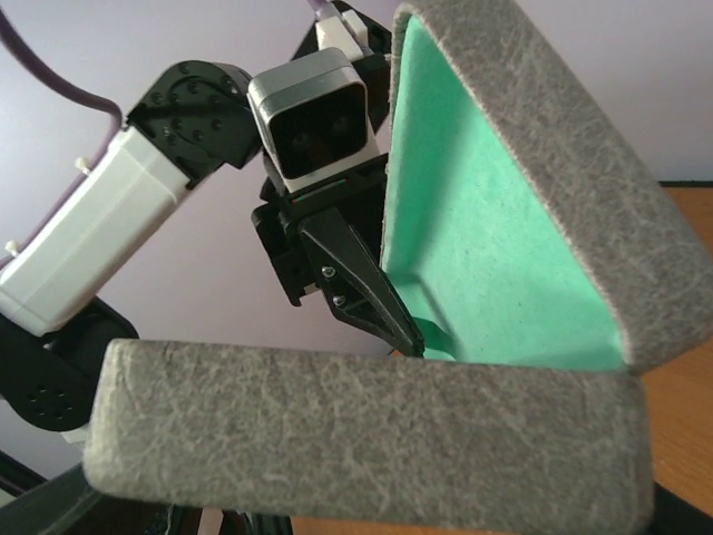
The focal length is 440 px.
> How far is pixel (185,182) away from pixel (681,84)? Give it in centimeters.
56.8 centimetres
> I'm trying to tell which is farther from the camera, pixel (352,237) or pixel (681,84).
Pixel (681,84)
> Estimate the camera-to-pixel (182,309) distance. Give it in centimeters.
73.1 centimetres
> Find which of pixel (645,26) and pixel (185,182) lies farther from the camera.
Pixel (645,26)
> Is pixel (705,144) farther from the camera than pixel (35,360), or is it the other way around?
Pixel (705,144)
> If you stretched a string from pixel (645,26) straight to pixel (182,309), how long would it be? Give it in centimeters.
75.2 centimetres
